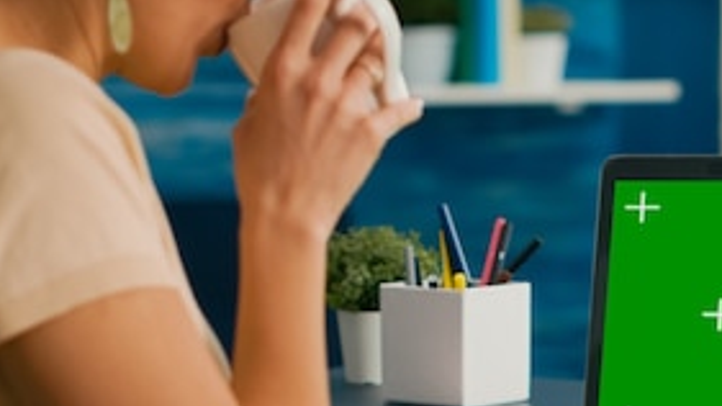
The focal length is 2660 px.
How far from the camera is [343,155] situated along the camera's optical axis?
1.57 m

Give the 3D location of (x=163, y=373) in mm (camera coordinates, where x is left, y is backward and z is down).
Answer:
(103, -1398, 89)

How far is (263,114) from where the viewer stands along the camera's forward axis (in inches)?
62.3

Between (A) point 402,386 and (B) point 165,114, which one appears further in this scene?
(B) point 165,114

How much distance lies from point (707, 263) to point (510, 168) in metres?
2.91

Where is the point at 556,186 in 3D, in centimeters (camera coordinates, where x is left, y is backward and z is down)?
(-37, -499, -3)

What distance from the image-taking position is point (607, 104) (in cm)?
500

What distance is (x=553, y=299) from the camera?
4.98m

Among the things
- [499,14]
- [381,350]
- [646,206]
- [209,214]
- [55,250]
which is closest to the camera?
[55,250]

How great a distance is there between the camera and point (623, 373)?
6.65ft

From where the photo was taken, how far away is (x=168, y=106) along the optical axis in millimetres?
4731

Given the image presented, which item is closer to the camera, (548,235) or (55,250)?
(55,250)

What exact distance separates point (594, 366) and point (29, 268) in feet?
2.42

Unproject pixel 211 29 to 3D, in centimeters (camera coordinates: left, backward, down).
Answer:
(9, -160, -10)

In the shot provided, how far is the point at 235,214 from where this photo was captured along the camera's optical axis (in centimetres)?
355

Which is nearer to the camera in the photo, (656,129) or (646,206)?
(646,206)

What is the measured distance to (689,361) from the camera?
6.64 ft

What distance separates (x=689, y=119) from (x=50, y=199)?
374 centimetres

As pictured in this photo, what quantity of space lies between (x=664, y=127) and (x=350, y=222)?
152 cm

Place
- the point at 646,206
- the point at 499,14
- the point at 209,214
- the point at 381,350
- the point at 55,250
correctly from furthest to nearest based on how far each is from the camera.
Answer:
the point at 499,14 → the point at 209,214 → the point at 381,350 → the point at 646,206 → the point at 55,250

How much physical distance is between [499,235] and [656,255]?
1.57ft

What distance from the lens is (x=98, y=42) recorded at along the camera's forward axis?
1.56 m

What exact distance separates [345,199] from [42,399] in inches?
10.2
